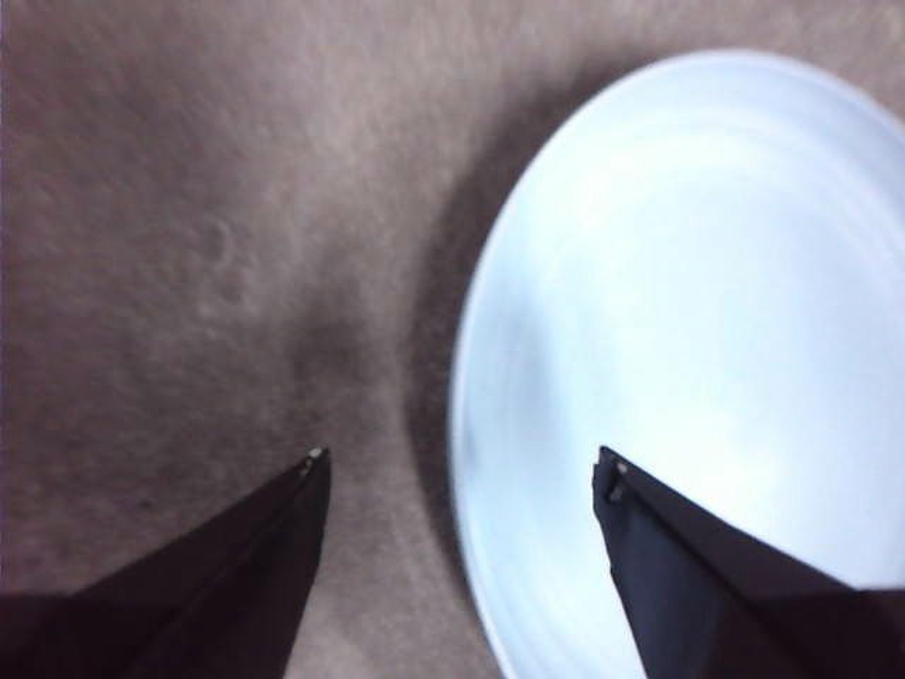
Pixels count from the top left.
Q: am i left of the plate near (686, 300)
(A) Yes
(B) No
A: A
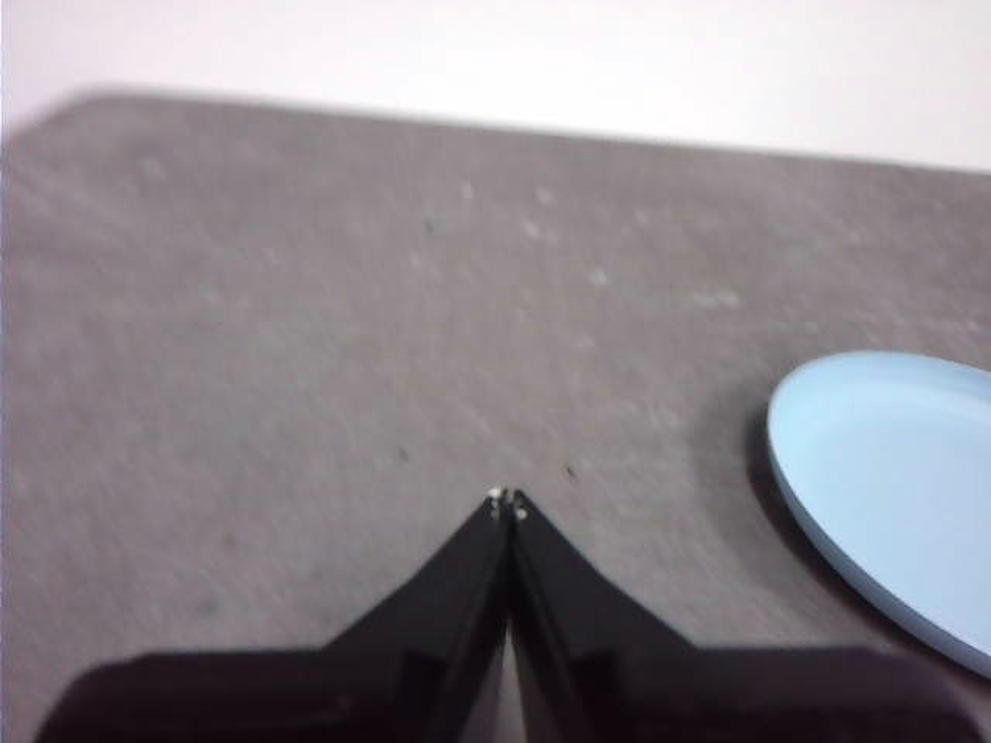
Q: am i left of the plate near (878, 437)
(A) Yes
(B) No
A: A
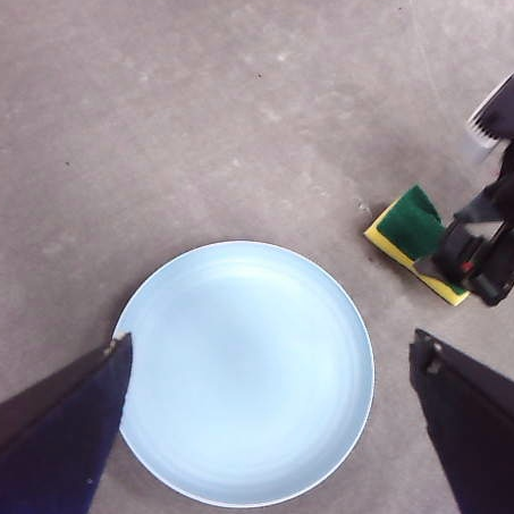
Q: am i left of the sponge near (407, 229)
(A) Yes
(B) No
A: A
